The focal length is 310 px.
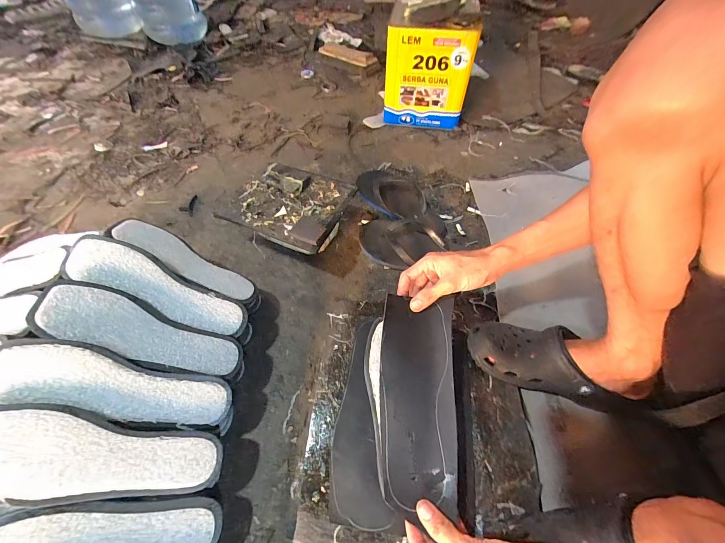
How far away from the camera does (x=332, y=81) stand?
43.21 inches

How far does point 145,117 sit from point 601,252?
121.9 centimetres

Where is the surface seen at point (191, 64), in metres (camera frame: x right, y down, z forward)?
(-0.628, -0.762, 1.124)

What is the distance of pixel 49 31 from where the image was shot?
1.222 m

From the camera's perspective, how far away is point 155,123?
3.090ft

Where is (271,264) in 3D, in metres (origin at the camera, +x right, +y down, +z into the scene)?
(-0.193, -0.015, 0.647)

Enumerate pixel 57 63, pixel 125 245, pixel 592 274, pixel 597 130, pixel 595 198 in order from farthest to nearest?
pixel 57 63, pixel 592 274, pixel 125 245, pixel 595 198, pixel 597 130

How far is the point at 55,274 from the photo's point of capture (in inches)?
16.43

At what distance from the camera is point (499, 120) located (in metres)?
0.953

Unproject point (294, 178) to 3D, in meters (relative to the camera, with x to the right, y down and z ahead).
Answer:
(-0.139, -0.191, 0.623)

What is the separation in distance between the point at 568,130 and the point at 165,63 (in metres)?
1.443

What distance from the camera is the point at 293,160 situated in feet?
2.783

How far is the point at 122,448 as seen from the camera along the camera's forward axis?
351 mm

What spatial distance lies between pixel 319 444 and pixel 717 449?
44.7 centimetres

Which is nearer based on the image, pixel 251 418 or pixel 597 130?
pixel 597 130

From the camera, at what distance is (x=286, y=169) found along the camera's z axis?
645 millimetres

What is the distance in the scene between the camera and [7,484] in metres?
0.306

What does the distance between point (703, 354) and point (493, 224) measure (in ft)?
1.347

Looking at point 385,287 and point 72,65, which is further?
point 72,65

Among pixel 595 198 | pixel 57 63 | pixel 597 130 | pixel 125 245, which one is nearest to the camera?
pixel 597 130

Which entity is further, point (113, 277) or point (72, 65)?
point (72, 65)

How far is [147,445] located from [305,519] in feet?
0.696

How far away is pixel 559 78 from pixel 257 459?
4.816 ft
